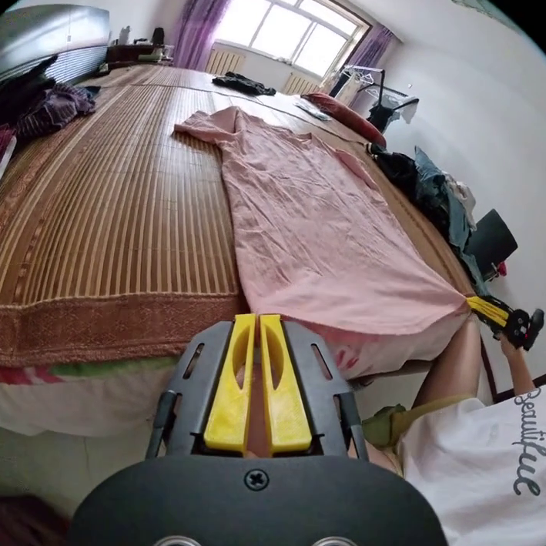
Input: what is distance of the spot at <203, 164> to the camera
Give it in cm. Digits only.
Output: 50.5
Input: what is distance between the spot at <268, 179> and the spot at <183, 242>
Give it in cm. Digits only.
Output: 32.0
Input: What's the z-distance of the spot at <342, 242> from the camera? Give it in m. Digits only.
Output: 0.534
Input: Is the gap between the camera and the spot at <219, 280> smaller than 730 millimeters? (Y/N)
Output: Y.
